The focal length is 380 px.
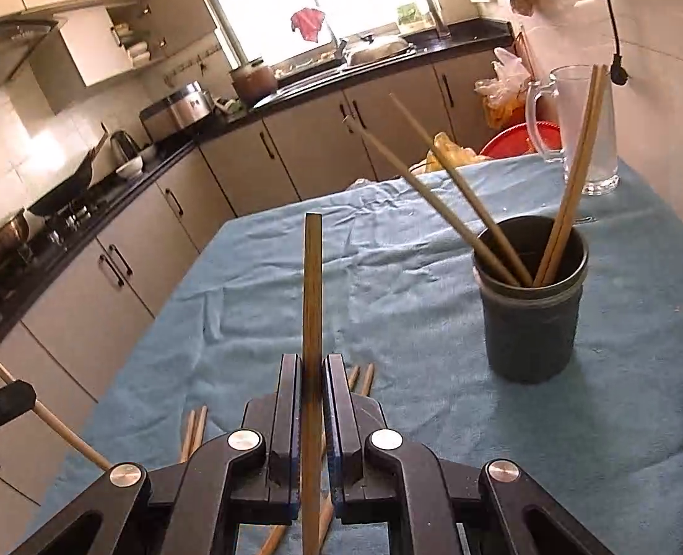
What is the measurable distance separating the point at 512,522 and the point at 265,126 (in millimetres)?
1637

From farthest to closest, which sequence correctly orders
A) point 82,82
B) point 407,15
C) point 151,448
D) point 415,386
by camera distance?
point 407,15 → point 82,82 → point 151,448 → point 415,386

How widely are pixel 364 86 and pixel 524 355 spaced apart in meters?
1.35

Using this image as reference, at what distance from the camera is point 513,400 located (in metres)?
0.26

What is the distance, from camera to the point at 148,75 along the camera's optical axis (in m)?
1.88

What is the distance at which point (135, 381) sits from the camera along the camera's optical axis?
411 millimetres

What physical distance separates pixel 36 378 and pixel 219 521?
1.08m

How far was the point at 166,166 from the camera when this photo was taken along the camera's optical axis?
1386mm

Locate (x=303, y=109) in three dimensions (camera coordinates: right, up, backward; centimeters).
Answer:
(-14.6, 68.2, -143.3)

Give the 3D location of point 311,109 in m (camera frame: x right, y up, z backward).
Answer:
(-0.113, 0.675, -1.427)

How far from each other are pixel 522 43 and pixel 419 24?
0.78m

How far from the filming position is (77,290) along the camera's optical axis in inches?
37.13

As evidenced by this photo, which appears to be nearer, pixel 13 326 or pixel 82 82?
pixel 13 326

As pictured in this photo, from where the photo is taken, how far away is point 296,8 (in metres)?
1.67

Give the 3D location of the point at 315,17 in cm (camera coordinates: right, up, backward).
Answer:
(-9.4, 121.9, -148.5)

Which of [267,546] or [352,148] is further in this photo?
[352,148]

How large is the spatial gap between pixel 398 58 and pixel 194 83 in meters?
0.95

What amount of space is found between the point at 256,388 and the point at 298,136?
4.447 feet

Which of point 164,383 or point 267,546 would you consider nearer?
point 267,546

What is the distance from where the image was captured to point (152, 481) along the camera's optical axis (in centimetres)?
6.5

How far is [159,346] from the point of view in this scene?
45.6 centimetres

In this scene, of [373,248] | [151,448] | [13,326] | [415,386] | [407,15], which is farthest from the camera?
[407,15]

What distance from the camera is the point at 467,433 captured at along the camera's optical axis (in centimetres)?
24.9
